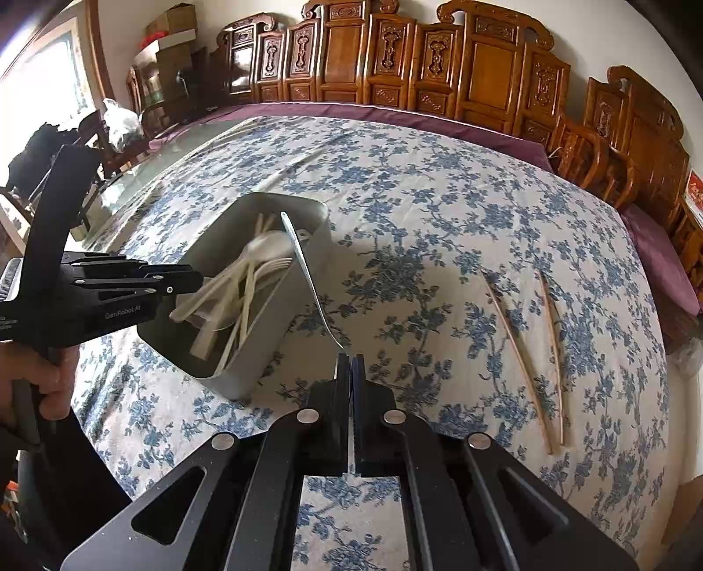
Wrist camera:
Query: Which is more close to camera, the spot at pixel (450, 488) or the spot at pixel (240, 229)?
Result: The spot at pixel (450, 488)
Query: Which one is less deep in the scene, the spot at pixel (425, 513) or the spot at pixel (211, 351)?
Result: The spot at pixel (425, 513)
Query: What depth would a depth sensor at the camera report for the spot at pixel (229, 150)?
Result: 0.519 metres
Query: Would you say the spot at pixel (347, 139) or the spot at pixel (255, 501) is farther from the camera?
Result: The spot at pixel (347, 139)
